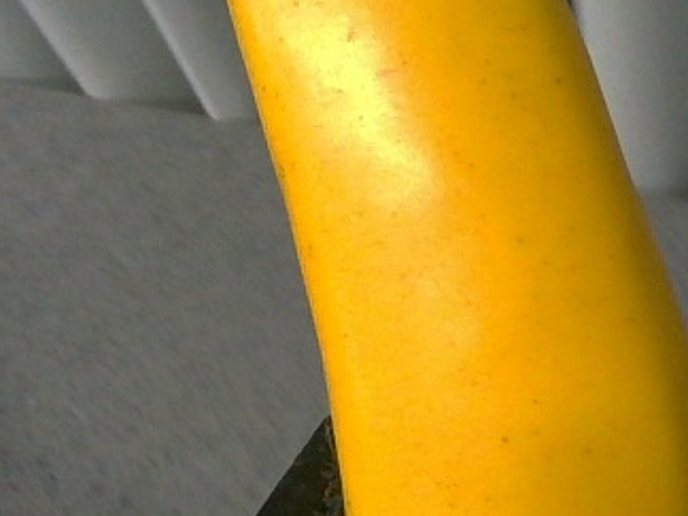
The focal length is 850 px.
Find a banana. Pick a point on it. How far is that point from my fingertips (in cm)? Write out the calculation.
Where the fingertips would meet: at (481, 431), depth ≈ 10.0 cm
Banana: at (459, 274), depth ≈ 7.1 cm
Forward = object depth - fingertip depth = 7.1 - 10.0 = -2.9 cm
Right of the fingertips ≈ -0.4 cm
Down from the fingertips ≈ -2.0 cm
Total distance = sqrt(forward^2 + right^2 + down^2) = sqrt((-2.9)^2 + (-0.4)^2 + (-2.0)^2) = 3.5 cm
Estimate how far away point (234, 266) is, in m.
0.446
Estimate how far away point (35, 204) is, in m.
0.522
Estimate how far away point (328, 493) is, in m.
0.082
